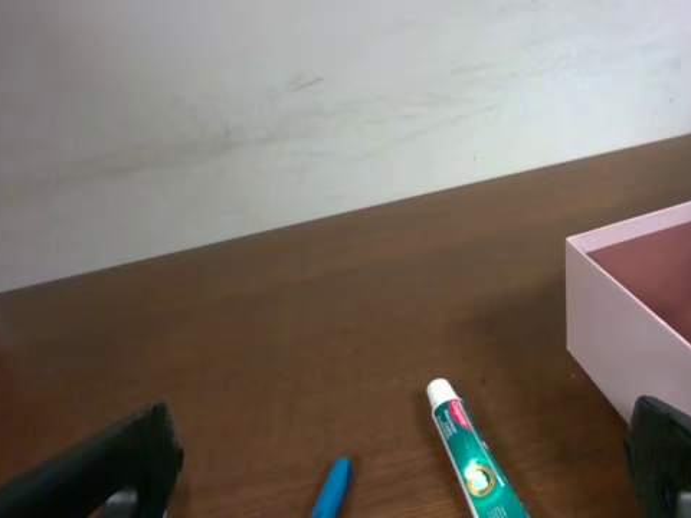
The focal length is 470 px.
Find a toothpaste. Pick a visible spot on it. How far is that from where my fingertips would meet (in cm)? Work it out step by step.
Where the fingertips would meet: pixel (401, 425), depth ~ 9.5 cm
Toothpaste: pixel (488, 494), depth ~ 23.5 cm
Ahead = object depth - fingertip depth = 23.5 - 9.5 = 14.0 cm
Right of the fingertips ~ 4.3 cm
Down from the fingertips ~ 8.4 cm
Total distance = sqrt(ahead**2 + right**2 + down**2) = sqrt(14.0**2 + 4.3**2 + 8.4**2) = 16.9 cm
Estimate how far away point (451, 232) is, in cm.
51.5
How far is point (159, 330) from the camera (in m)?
0.46
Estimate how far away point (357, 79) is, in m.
0.53
